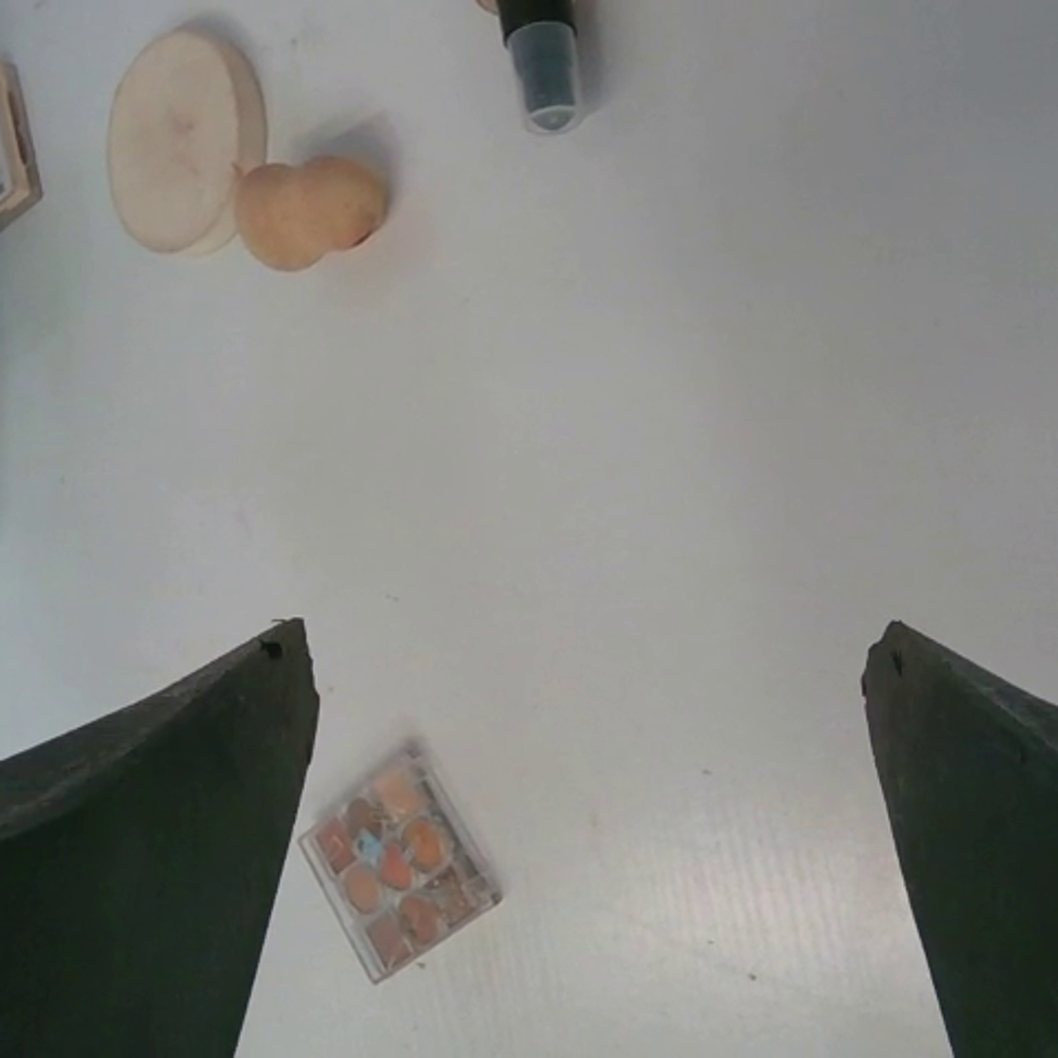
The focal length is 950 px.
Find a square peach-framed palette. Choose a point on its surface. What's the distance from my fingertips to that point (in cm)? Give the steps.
Where the fingertips would meet: at (590, 637), depth ≈ 14.9 cm
Square peach-framed palette: at (402, 869), depth ≈ 36.1 cm
Forward = object depth − fingertip depth = 36.1 − 14.9 = 21.2 cm
Right of the fingertips ≈ -7.4 cm
Down from the fingertips ≈ 11.2 cm
Distance = √(forward² + right² + down²) = √(21.2² + (-7.4)² + 11.2²) = 25.1 cm
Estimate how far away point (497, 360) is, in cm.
32.7
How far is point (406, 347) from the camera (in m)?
0.35
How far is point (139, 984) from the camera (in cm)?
9.0
